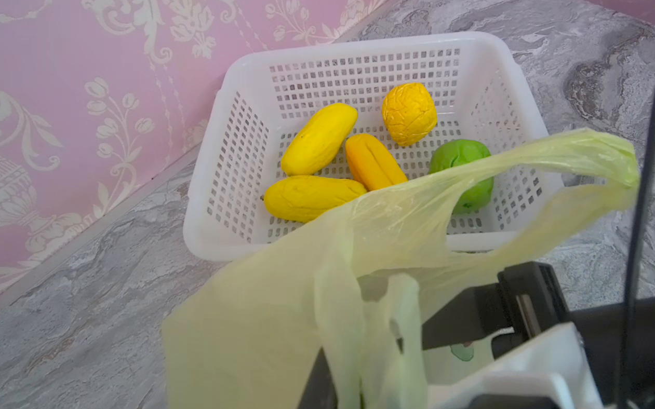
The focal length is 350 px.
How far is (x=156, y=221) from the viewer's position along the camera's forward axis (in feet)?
1.581

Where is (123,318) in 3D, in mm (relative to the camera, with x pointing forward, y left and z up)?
(428, 227, -117)

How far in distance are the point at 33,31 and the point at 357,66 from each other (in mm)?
336

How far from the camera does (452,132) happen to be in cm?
46.5

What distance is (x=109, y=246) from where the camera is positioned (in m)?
0.477

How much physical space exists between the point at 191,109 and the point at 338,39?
287mm

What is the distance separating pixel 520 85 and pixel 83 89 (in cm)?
49.2

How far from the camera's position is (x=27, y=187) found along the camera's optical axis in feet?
1.414

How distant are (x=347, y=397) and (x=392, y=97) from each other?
391 mm

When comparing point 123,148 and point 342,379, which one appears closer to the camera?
point 342,379

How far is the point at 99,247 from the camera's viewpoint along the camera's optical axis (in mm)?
478

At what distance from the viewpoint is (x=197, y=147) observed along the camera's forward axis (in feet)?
1.753

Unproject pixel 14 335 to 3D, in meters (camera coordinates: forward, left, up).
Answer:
(0.441, 0.353, -0.135)

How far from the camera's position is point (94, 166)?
18.47 inches

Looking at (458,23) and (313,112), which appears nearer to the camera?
(313,112)

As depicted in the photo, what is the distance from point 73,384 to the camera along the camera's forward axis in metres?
0.405

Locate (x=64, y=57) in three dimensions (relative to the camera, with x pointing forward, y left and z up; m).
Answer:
(0.374, 0.277, 0.147)

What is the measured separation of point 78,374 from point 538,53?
71.9 centimetres

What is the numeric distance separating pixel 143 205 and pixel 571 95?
0.618 m

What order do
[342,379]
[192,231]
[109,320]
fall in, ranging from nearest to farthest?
[342,379]
[192,231]
[109,320]

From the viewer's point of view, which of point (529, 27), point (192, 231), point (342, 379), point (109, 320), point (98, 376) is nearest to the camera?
point (342, 379)

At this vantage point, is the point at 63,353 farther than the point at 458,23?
No

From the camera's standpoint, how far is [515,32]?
0.541m
